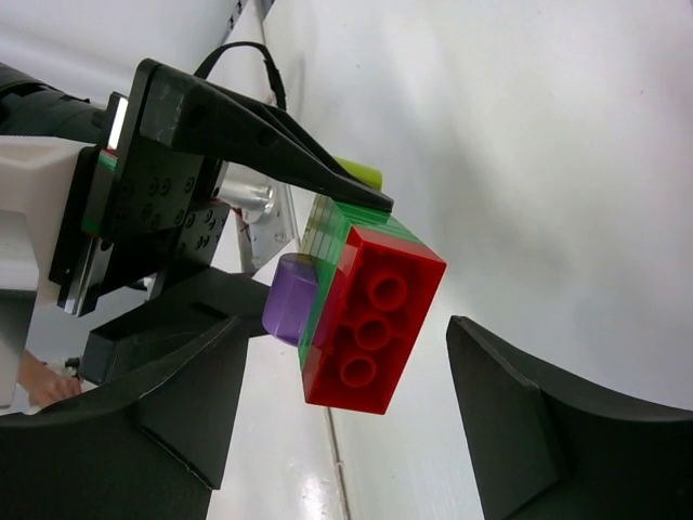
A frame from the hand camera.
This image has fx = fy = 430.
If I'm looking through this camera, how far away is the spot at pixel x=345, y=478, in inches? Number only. 14.4
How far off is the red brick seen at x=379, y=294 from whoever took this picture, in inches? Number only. 5.7
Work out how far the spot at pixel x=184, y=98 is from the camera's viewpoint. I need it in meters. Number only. 0.126
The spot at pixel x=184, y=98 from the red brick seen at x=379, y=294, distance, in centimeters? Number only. 8.6
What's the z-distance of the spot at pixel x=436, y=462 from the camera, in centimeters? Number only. 29.4
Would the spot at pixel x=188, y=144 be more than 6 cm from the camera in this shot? Yes.
